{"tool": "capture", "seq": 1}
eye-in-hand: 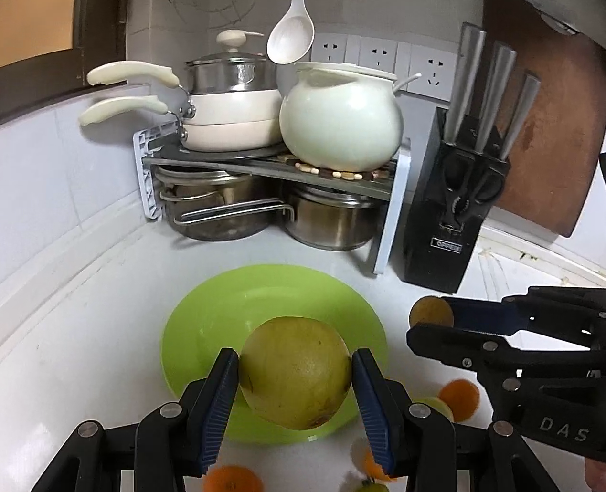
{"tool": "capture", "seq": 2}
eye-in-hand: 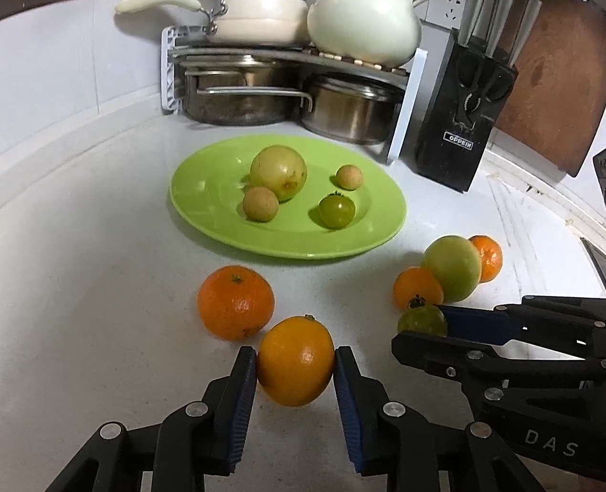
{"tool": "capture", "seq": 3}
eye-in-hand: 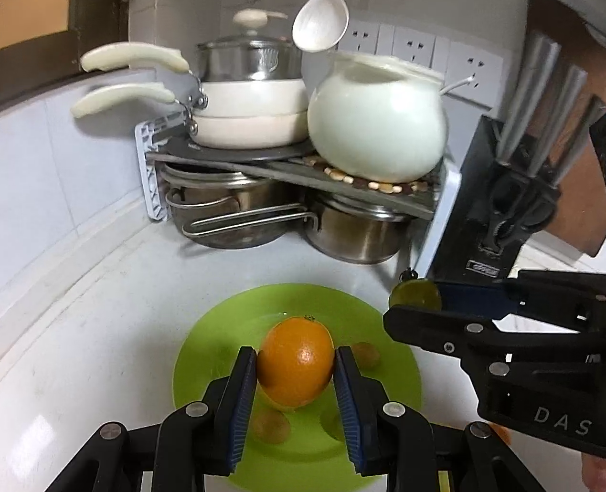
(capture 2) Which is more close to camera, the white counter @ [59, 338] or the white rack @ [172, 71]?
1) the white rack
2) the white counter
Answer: 2
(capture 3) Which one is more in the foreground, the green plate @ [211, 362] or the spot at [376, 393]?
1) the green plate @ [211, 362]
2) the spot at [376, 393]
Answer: 2
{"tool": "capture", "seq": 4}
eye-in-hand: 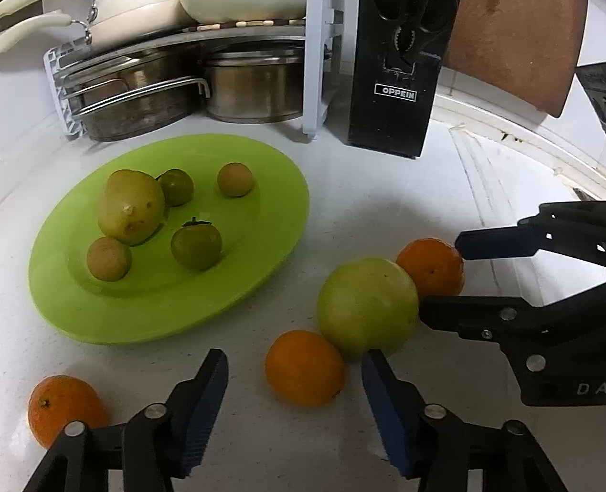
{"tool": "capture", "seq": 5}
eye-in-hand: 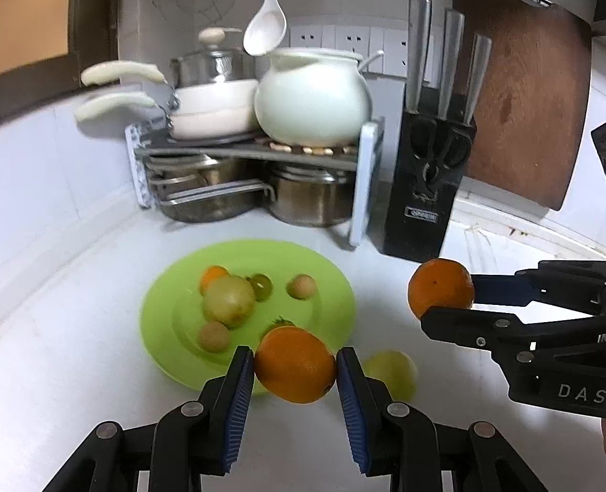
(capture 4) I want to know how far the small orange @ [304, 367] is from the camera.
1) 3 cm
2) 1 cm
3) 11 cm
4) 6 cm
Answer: 3
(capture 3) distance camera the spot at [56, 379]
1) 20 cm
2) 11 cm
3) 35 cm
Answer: 1
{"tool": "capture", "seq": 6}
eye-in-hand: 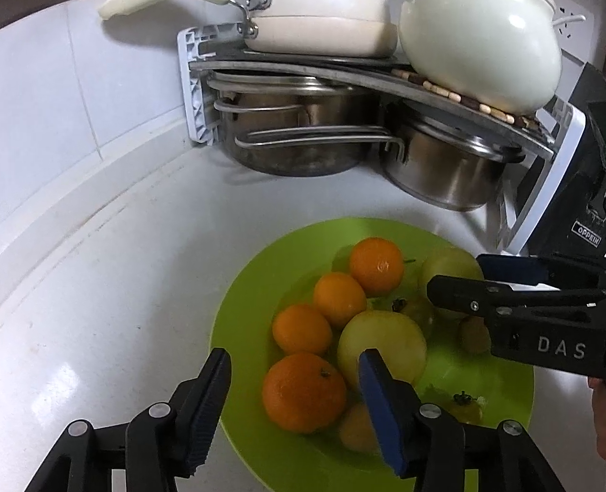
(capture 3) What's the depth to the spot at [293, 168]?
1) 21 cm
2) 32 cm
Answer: 2
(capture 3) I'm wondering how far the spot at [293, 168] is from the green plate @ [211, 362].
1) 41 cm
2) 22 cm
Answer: 2
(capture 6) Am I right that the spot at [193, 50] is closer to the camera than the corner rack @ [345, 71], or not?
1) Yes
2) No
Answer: 2
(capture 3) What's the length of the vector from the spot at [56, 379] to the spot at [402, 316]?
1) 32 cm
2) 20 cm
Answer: 1
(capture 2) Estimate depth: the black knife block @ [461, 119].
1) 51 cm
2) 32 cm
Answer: 2
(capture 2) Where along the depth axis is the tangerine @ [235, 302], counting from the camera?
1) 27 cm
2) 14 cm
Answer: 2
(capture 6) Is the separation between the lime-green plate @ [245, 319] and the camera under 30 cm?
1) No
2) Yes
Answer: 2
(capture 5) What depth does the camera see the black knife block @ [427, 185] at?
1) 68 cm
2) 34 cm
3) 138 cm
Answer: 2
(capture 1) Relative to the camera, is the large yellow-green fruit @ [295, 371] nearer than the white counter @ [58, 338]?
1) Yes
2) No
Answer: 1
